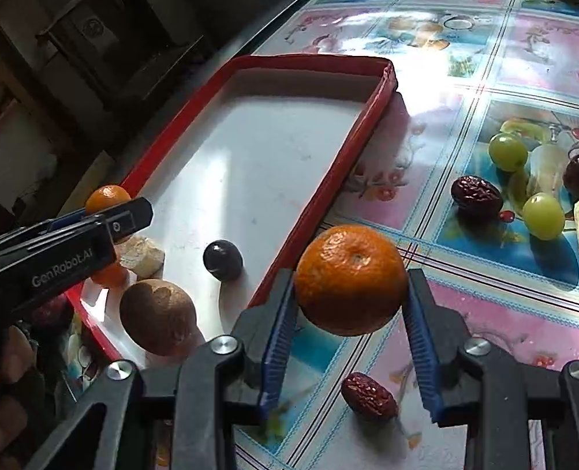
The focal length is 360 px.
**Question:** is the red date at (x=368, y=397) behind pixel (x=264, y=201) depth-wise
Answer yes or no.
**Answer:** no

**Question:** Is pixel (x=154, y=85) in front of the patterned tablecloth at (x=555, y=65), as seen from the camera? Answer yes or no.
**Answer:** no

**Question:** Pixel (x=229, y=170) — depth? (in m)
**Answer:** Its depth is about 0.297 metres.

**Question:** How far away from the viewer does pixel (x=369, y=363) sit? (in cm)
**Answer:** Around 17.4 centimetres.

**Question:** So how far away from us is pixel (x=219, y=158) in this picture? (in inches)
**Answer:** Depth: 12.3 inches.

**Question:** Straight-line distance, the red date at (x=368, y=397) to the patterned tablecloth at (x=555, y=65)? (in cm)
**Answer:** roughly 28.3 centimetres

